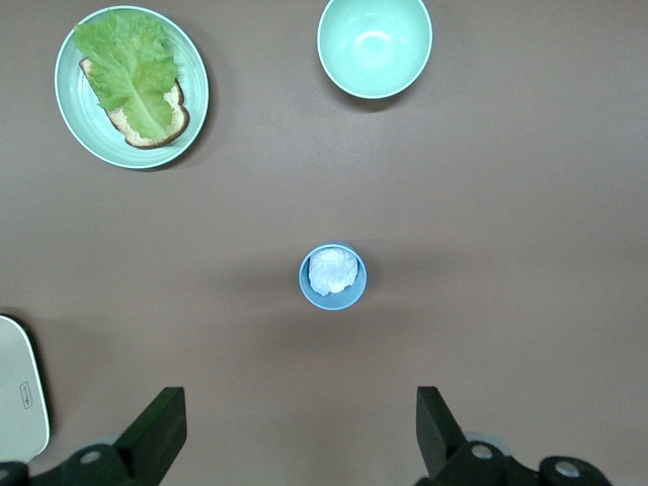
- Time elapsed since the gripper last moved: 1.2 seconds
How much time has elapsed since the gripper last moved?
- 1.2 seconds
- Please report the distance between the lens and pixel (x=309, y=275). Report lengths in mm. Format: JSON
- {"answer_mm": 547}
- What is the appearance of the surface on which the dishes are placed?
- The dishes are placed on a plain, smooth, greyish-brown surface.
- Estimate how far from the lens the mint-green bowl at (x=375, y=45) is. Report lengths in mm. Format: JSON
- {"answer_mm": 502}
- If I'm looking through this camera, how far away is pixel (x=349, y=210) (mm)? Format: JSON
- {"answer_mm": 547}
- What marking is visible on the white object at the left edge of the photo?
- It bears a small, narrow rectangular outline with rounded corners.
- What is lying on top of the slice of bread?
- A green lettuce leaf is lying on top of the slice of bread.
